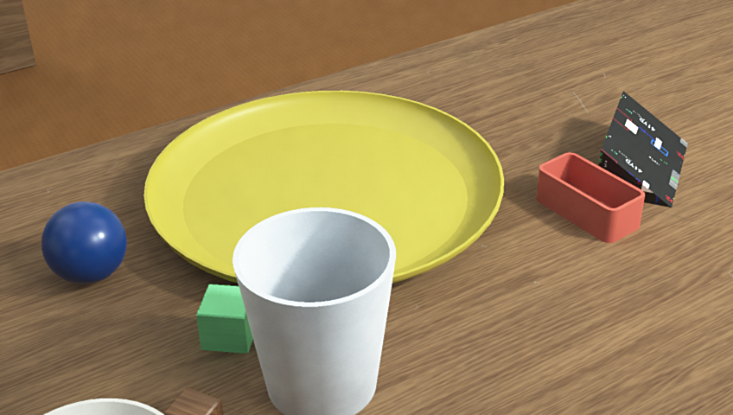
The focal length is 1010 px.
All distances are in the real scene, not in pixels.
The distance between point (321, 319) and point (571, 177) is 32.7 centimeters.
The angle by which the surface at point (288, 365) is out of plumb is 7 deg.
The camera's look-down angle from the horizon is 35 deg.
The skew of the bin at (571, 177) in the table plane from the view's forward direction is 36 deg.
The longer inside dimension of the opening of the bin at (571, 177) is 7.2 centimeters.
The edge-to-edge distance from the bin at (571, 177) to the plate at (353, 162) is 2.7 centimeters.
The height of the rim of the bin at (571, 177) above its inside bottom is 2.6 centimeters.
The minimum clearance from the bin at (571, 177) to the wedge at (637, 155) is 0.5 centimeters.
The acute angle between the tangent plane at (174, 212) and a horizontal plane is 20 deg.
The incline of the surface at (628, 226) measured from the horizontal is 90 deg.
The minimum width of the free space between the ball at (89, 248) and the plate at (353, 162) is 2.2 centimeters.
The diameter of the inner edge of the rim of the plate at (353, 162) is 26.7 centimeters.
